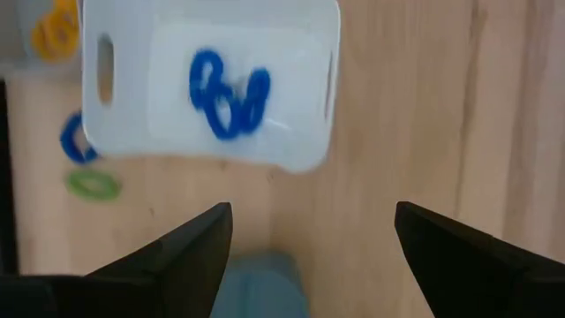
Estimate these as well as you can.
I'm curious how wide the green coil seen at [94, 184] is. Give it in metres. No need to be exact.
0.03 m
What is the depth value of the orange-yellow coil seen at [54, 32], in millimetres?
292 mm
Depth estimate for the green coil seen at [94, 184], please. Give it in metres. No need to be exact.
0.31 m
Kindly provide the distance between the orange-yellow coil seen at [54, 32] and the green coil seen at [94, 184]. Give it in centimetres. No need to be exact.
16 cm
